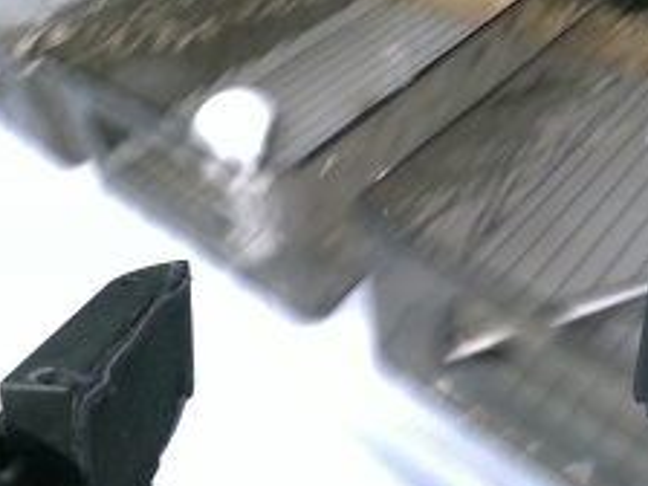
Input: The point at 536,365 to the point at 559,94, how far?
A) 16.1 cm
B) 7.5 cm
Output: A
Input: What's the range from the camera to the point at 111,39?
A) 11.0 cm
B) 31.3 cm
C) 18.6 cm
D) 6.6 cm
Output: B
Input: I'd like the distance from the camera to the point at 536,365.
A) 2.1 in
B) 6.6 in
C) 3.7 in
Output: B
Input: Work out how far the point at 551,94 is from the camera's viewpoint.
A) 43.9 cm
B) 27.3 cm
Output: B
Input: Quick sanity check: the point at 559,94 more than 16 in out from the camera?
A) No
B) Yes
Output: A
